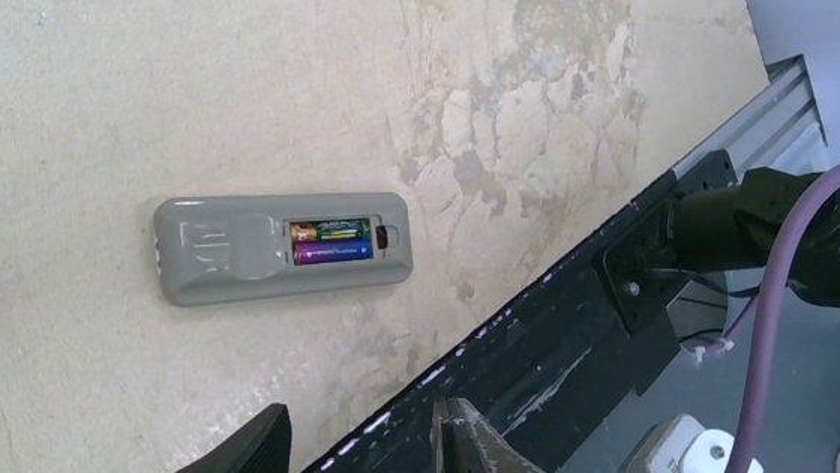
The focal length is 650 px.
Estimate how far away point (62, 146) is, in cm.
27.1
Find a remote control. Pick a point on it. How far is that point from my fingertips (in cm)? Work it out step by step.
Where the fingertips would meet: at (369, 407), depth: about 14.8 cm
Remote control: at (279, 247), depth: about 30.3 cm
Forward = object depth - fingertip depth = 30.3 - 14.8 = 15.5 cm
Right of the fingertips: about -5.1 cm
Down from the fingertips: about -5.0 cm
Total distance = sqrt(forward^2 + right^2 + down^2) = sqrt(15.5^2 + (-5.1)^2 + (-5.0)^2) = 17.1 cm
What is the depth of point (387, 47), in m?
0.368
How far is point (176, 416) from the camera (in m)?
0.295
